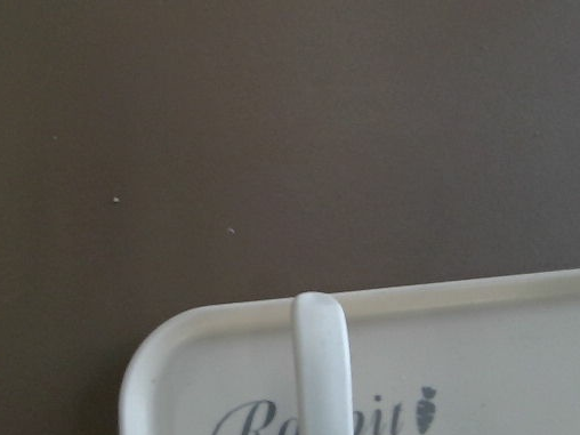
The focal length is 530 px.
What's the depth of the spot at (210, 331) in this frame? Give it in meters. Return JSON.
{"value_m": 0.205}

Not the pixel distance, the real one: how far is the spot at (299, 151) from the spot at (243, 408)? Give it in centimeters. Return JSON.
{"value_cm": 11.3}

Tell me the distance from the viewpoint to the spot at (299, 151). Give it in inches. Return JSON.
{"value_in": 9.5}

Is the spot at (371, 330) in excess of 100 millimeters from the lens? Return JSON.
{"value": true}

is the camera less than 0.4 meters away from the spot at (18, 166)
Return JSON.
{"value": true}

